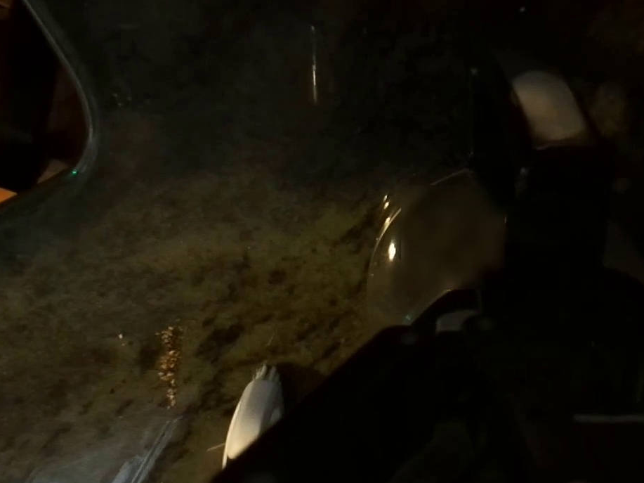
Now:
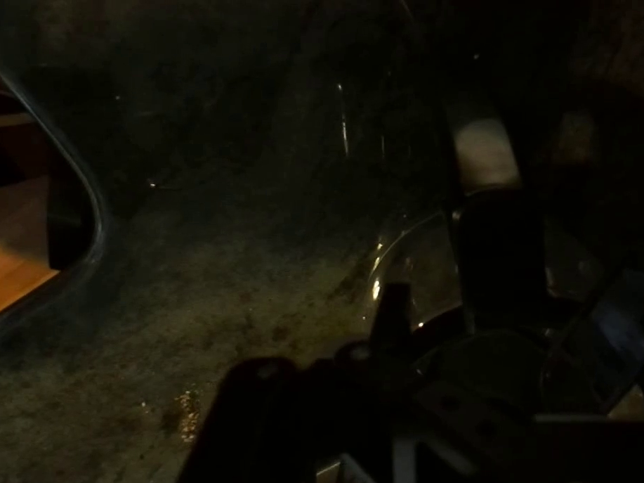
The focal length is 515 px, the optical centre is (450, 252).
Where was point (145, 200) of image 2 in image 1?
[144, 116]
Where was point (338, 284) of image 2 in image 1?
[346, 232]
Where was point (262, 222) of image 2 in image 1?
[272, 157]
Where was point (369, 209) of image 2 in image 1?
[387, 157]
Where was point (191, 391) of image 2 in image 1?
[174, 328]
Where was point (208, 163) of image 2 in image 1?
[222, 85]
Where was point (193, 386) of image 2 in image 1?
[177, 322]
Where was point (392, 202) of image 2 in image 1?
[412, 152]
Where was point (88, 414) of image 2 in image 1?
[58, 341]
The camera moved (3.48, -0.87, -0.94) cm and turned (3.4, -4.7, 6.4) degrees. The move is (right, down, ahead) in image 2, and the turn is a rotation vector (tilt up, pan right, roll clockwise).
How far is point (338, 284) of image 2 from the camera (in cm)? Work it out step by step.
In image 1: (346, 232)
Lens distortion: small
Without the rotation = (346, 232) rotated by (-3.4, 4.7, -6.4) degrees = (389, 272)
Parallax in x = 389 - 338 = 51 px
Pixels from centre = 389 - 450 = -61 px
Depth = (focal length × move right - pixels from centre × move ahead) / parallax = (515 × 3.48 - (-61) × (-0.94)) / 51 = (1792.2 - 57.34) / 51 = 1734.86 / 51 = 34.0 cm
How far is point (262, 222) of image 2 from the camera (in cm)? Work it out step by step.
In image 1: (272, 157)
Lens distortion: small
Without the rotation = (272, 157) rotated by (-3.4, 4.7, -6.4) degrees = (312, 208)
Parallax in x = 312 - 262 = 50 px
Pixels from centre = 312 - 450 = -138 px
Depth = (focal length × move right - pixels from centre × move ahead) / parallax = (515 × 3.48 - (-138) × (-0.94)) / 50 = (1792.2 - 129.72) / 50 = 1662.48 / 50 = 33.2 cm
